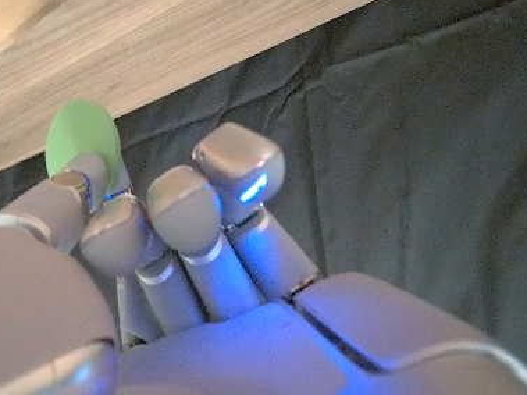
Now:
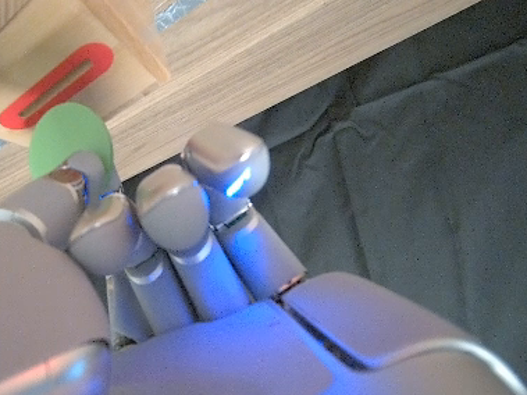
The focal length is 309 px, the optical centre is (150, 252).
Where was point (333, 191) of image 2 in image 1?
[298, 149]
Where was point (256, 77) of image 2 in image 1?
[225, 20]
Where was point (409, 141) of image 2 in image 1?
[376, 104]
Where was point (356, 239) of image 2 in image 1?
[314, 198]
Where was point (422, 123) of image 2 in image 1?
[390, 86]
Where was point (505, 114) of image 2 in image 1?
[469, 84]
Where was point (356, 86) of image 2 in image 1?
[332, 44]
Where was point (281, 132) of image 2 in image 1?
[256, 86]
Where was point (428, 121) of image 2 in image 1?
[396, 85]
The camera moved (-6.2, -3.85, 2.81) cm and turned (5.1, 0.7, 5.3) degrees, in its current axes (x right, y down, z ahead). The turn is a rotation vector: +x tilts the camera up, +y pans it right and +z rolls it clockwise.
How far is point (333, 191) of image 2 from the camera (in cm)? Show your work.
Match in image 1: (298, 149)
Lens distortion: small, but non-square pixels can throw off triangulation
Estimated depth ≈ 45.3 cm
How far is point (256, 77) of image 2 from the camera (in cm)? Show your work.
Match in image 1: (225, 20)
Lens distortion: small, but non-square pixels can throw off triangulation
Estimated depth ≈ 36.5 cm
